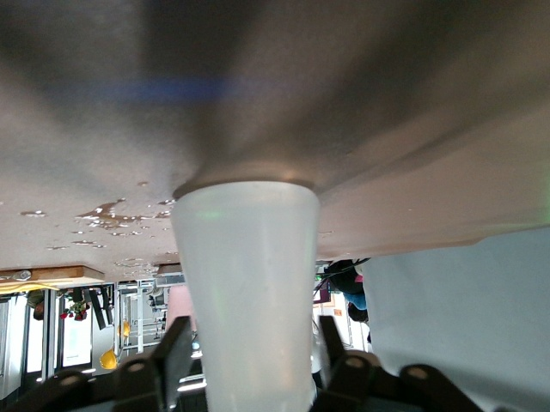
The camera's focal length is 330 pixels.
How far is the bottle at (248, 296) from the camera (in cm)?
13.9
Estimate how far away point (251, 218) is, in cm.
12.8
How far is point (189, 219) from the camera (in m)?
0.135
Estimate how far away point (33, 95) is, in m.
0.063
